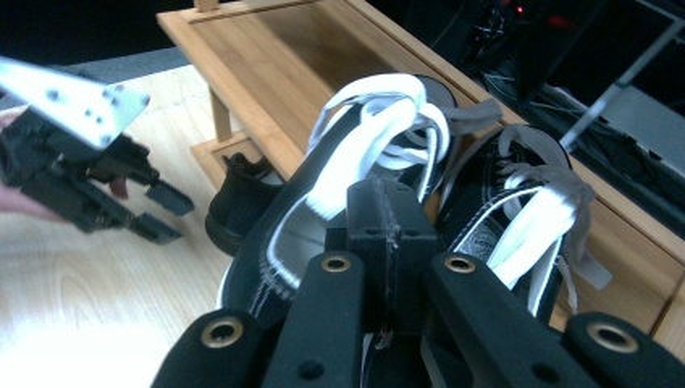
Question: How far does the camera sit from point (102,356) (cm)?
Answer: 31.9 cm.

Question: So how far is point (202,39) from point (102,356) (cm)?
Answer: 30.5 cm.

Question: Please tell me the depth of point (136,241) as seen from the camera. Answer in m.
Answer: 0.389 m.

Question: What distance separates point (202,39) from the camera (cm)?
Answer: 32.1 cm.

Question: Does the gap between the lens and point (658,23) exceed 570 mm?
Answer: Yes.

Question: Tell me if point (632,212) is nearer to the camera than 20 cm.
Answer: No.

